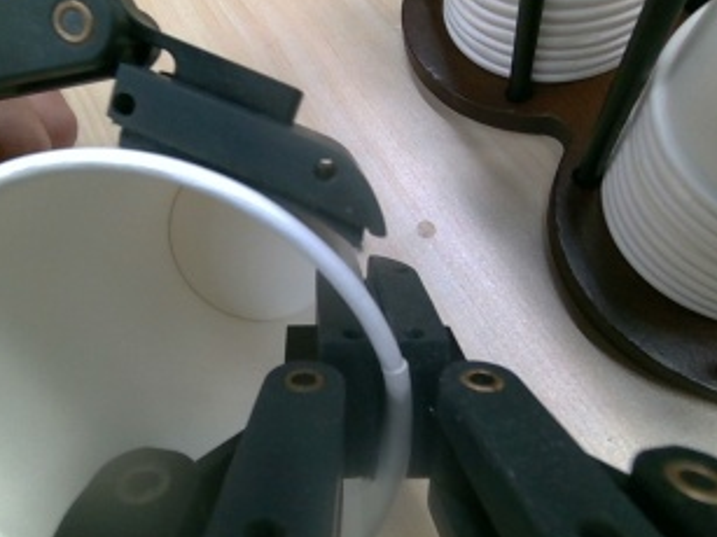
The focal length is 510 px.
**Question:** What's the z-distance of pixel x=636, y=428 from the camera?
**Answer:** In this image, the depth of pixel x=636, y=428 is roughly 145 mm.

**Question:** What's the z-distance of pixel x=213, y=40 from the camera?
**Answer:** In this image, the depth of pixel x=213, y=40 is roughly 225 mm.

**Question:** What's the z-distance of pixel x=176, y=87 from the camera?
**Answer:** In this image, the depth of pixel x=176, y=87 is roughly 74 mm.

